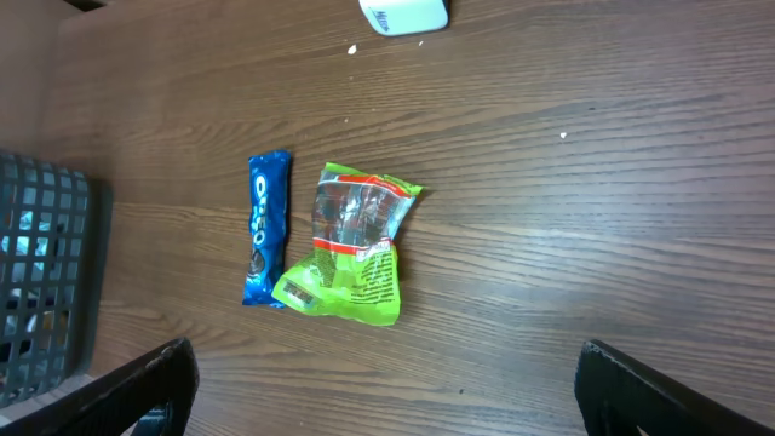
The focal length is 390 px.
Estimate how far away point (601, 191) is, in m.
0.345
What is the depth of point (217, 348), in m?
0.527
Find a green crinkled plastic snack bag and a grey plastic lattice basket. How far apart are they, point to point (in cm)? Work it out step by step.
Green crinkled plastic snack bag: at (340, 284), depth: about 40.1 cm
Grey plastic lattice basket: at (55, 201), depth: about 58.5 cm
Difference in the image plane: about 46.0 cm
Depth difference = 58.5 - 40.1 = 18.4 cm
Distance = sqrt(difference in the image plane^2 + depth difference^2) = sqrt(46.0^2 + 18.4^2) = 49.5 cm
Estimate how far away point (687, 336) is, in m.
0.307
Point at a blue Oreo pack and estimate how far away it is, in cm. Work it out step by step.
Position in the image: (268, 165)
Edge pixels: (263, 302), (269, 152)
Span in the image = sqrt((269 - 263)^2 + (302 - 152)^2) = 150 px
Actual span: about 18.5 cm
Depth = focal length * actual span / span in the image = 390 * 18.5 / 150 = 48.1 cm
